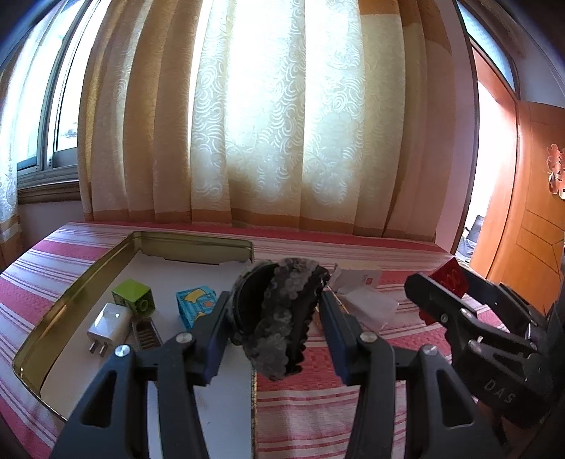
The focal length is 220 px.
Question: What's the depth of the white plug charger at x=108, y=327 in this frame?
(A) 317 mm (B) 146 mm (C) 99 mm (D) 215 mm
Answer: B

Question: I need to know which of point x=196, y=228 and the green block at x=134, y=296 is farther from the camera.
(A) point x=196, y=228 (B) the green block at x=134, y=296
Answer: A

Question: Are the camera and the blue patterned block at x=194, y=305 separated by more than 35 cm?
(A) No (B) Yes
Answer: A

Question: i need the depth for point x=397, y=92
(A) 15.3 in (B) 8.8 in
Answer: A

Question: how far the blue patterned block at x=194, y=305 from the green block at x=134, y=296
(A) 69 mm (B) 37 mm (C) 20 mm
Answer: A

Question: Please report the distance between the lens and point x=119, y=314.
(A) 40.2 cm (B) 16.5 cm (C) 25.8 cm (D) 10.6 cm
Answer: B

